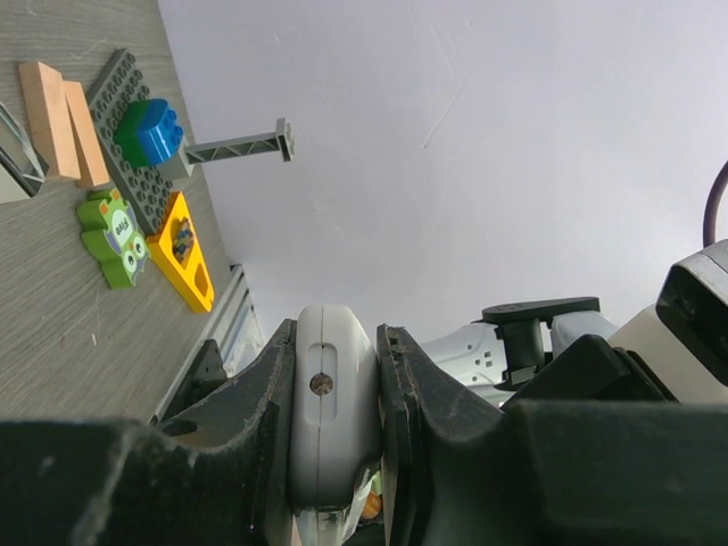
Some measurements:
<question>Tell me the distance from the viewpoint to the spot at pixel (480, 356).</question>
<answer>Roughly 51.9 cm from the viewpoint.</answer>
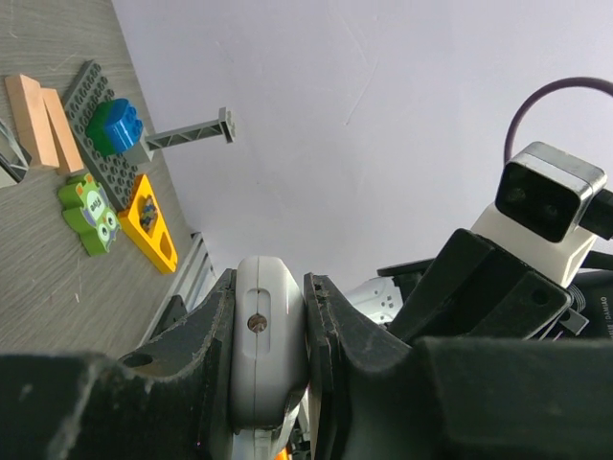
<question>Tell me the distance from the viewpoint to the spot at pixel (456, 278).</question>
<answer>Roughly 22.9 cm from the viewpoint.</answer>
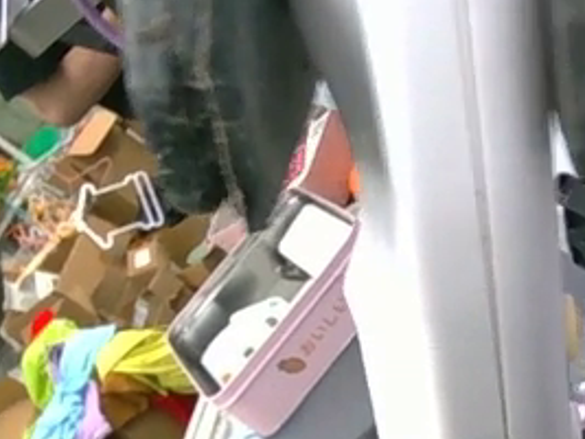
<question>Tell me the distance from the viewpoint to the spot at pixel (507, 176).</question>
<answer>Roughly 7.7 cm from the viewpoint.</answer>
